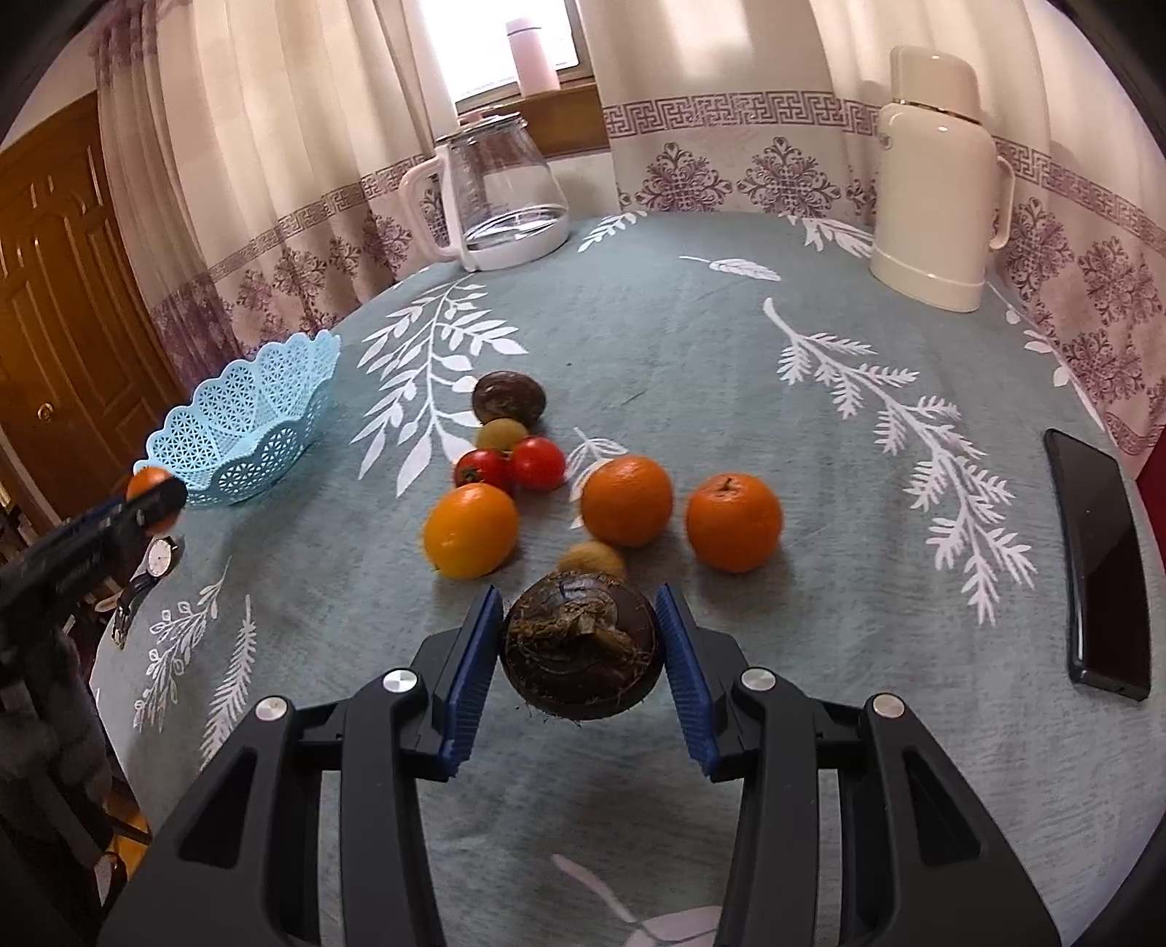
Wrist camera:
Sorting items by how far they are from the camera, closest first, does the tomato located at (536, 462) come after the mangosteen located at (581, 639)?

yes

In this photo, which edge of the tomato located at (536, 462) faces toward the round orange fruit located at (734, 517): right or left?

right

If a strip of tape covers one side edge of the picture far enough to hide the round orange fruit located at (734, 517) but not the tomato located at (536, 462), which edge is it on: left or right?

right

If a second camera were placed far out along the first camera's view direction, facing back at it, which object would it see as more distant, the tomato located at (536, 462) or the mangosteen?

the mangosteen

